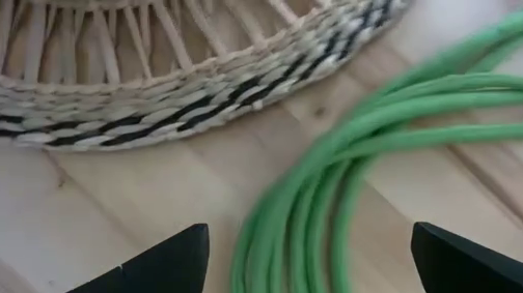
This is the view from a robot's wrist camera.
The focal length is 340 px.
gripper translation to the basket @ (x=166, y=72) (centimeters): 6.7 to the left, 5.0 up and 7.1 forward
